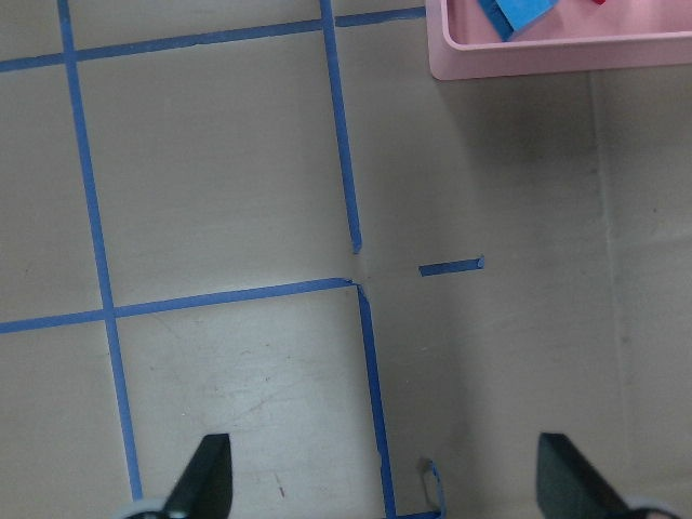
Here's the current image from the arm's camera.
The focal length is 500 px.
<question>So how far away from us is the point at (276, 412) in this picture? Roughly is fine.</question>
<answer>48 cm</answer>
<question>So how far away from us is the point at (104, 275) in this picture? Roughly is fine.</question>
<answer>47 cm</answer>
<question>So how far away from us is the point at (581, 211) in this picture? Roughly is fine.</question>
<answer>48 cm</answer>
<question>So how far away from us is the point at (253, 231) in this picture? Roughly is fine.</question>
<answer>47 cm</answer>
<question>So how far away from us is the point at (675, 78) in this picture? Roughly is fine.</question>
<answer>47 cm</answer>
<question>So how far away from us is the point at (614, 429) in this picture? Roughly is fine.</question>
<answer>49 cm</answer>
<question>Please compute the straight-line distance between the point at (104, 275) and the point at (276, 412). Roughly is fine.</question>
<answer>21 cm</answer>
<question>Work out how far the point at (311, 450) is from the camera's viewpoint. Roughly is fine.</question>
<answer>48 cm</answer>
